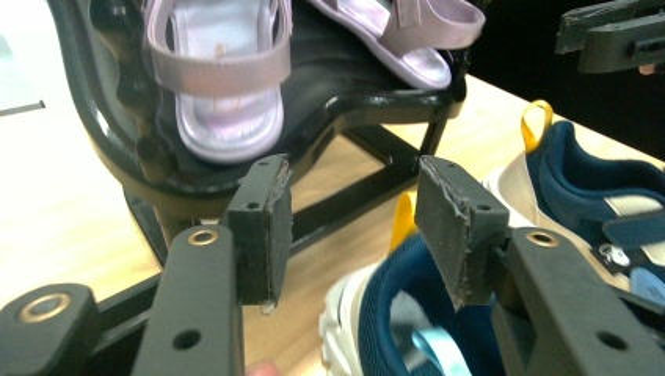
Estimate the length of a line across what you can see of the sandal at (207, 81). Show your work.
Real size ≈ 4.9 cm
Edges: (157, 81), (281, 81)
Size in pixels = 281 - 157 = 124 px
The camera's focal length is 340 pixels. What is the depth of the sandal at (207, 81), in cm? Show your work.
Depth = focal length × real size / size in pixels = 340 × 4.9 / 124 = 13.4 cm
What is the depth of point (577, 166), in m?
0.249
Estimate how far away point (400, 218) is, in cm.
16.3
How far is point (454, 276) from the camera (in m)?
0.083
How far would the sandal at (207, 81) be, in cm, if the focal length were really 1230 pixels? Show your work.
Depth = focal length × real size / size in pixels = 1230 × 4.9 / 124 = 48.6 cm
